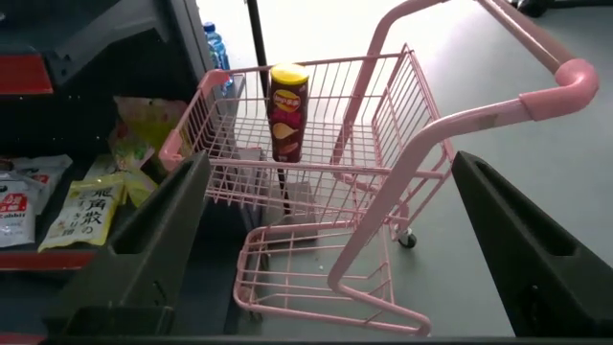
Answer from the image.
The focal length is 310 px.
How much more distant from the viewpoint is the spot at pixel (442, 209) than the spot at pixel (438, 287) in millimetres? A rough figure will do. The spot at pixel (442, 209) sits 202mm further back.
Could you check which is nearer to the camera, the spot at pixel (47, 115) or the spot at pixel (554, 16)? It looks like the spot at pixel (47, 115) is nearer.
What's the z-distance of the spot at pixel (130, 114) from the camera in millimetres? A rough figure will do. The spot at pixel (130, 114) sits about 695mm away.
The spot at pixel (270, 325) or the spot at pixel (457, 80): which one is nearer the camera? Pretty sure it's the spot at pixel (270, 325).
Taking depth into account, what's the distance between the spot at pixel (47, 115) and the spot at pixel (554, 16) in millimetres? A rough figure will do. approx 3394mm
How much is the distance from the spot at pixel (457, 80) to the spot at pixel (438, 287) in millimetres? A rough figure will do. My estimate is 1558mm.
